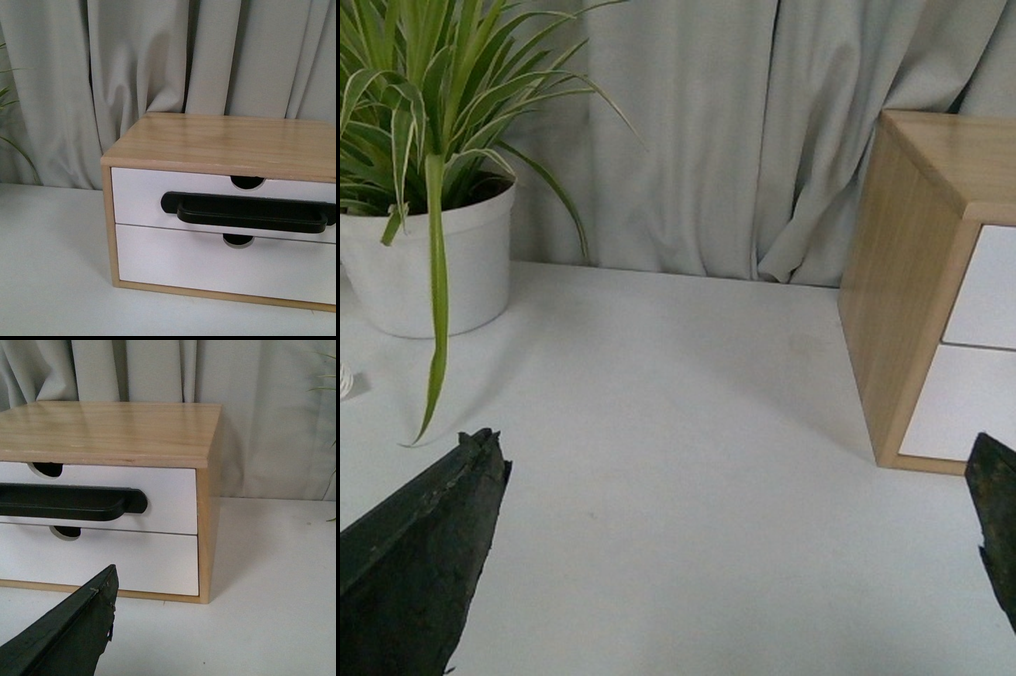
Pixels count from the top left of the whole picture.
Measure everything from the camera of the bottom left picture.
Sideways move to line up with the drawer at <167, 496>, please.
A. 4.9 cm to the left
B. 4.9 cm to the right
A
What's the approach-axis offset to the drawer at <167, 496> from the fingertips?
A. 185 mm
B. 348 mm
A
